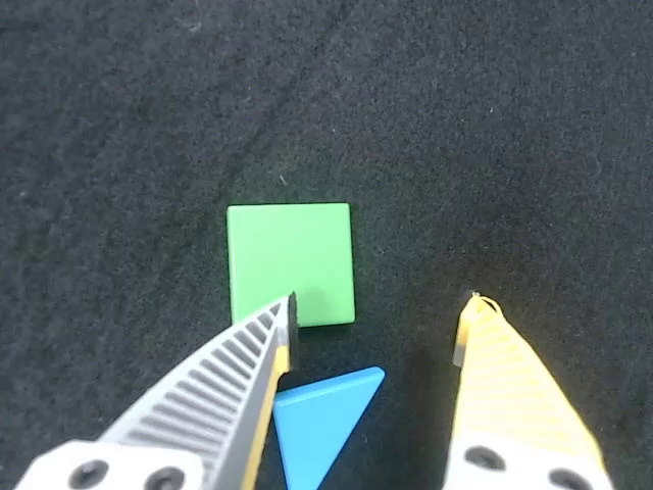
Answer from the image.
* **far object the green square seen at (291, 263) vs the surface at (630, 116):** surface at (630, 116)
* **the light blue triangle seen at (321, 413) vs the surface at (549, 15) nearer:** light blue triangle seen at (321, 413)
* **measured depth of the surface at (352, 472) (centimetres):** 14.0
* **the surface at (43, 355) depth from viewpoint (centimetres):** 12.3
